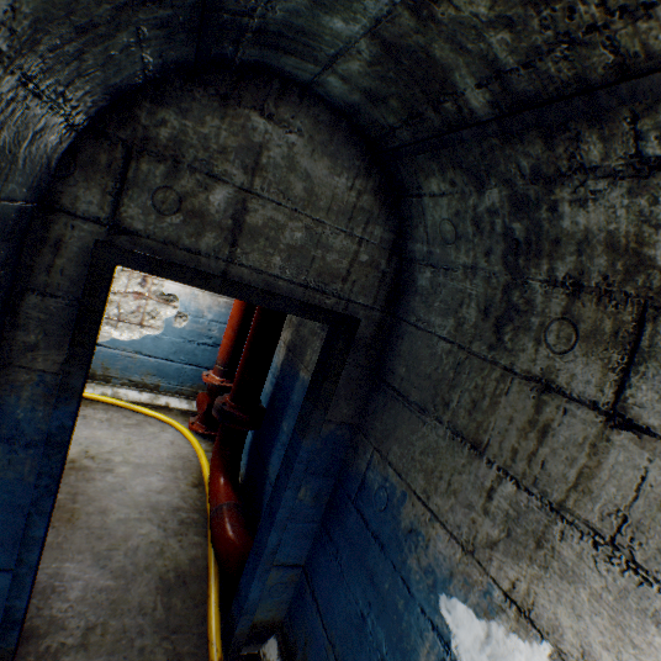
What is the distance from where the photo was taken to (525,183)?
1.25m

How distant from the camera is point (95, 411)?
14.7 ft

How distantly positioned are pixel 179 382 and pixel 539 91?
5.07 meters

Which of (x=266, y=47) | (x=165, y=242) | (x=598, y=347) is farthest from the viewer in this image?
(x=165, y=242)

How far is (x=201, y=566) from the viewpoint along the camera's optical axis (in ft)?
9.64

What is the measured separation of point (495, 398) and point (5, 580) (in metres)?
2.32

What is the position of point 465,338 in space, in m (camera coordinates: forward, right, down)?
(1.66, 0.56, 0.03)

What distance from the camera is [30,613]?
222 centimetres

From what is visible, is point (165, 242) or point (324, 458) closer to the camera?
point (165, 242)

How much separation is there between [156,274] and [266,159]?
0.69 meters

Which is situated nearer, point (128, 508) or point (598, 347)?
point (598, 347)

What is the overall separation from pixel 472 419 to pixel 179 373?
4.44 m

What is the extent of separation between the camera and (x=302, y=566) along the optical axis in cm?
242

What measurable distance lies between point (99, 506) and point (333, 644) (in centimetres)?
223

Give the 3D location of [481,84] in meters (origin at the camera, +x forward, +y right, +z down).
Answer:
(1.13, 0.43, -0.69)

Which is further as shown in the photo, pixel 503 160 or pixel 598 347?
pixel 503 160

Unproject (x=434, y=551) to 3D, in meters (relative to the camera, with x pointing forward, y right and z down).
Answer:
(1.56, 0.41, 0.87)

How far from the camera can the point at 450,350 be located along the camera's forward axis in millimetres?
1736

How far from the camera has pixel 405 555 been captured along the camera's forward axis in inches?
66.6

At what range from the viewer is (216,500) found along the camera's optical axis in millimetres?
3187

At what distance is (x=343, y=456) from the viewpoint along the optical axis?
231 cm

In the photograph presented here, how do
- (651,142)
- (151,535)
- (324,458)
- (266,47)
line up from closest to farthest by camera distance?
(651,142) < (266,47) < (324,458) < (151,535)

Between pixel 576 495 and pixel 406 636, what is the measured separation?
0.95m
